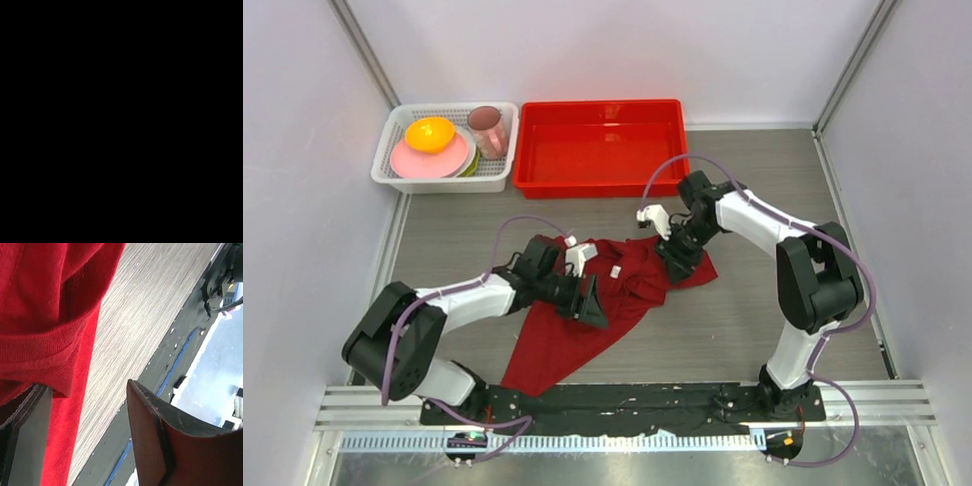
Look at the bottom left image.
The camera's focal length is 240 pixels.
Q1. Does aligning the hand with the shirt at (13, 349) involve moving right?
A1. No

